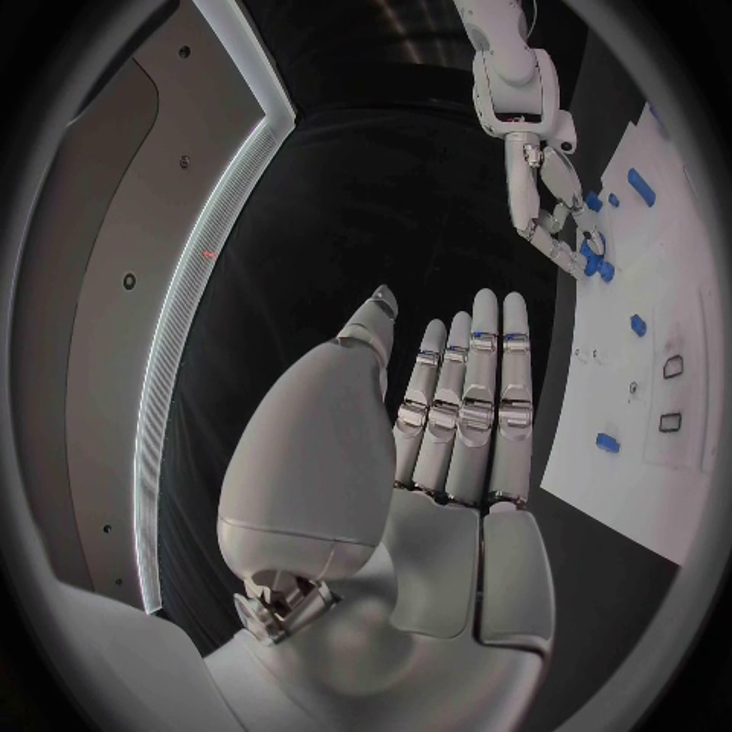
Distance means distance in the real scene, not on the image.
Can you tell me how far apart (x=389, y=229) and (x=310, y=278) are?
0.32 metres

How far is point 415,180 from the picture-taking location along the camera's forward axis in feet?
2.23

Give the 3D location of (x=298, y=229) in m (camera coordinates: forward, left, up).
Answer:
(0.783, 0.303, 0.470)

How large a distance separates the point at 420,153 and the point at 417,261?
1.555 feet

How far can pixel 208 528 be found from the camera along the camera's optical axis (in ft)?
2.20

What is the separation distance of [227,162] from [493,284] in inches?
59.72

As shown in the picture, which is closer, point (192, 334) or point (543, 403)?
point (543, 403)

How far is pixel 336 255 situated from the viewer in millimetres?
707

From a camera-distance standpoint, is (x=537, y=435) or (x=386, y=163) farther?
(x=386, y=163)

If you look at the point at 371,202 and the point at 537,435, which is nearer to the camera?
the point at 537,435

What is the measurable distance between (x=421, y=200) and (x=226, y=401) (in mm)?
991

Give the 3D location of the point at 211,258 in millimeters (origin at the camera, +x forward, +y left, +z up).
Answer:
(936, 914, 505)

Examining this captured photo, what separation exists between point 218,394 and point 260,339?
28.9cm

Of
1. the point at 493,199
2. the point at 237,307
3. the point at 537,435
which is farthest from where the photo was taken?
the point at 237,307

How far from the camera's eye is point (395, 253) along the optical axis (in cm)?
65.0

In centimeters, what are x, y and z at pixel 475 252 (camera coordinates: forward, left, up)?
(58.0, -33.8, 29.6)

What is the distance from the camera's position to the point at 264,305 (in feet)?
2.49

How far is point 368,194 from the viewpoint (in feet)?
2.37

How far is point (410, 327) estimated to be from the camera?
0.60 m

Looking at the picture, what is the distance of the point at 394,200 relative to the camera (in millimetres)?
687

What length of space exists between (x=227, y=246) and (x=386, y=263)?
36.50 inches

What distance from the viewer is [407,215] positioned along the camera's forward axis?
0.66 m

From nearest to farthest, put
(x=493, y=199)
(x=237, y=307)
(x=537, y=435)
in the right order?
(x=537, y=435) < (x=493, y=199) < (x=237, y=307)
